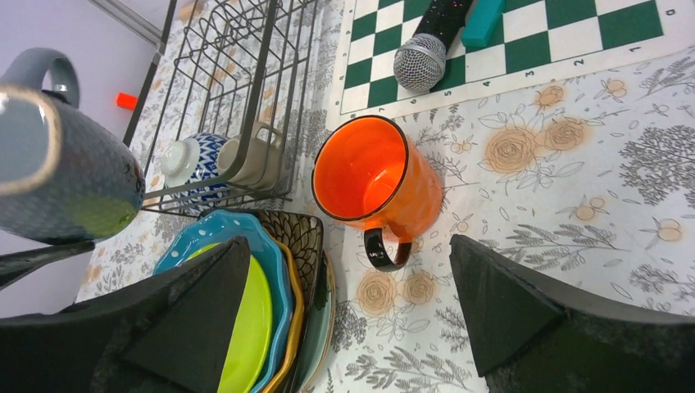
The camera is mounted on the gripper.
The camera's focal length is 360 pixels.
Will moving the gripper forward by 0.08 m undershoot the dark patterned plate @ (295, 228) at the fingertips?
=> Yes
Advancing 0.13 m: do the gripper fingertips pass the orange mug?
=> No
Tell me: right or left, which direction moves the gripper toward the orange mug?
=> right
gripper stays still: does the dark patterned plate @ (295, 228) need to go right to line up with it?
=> Yes
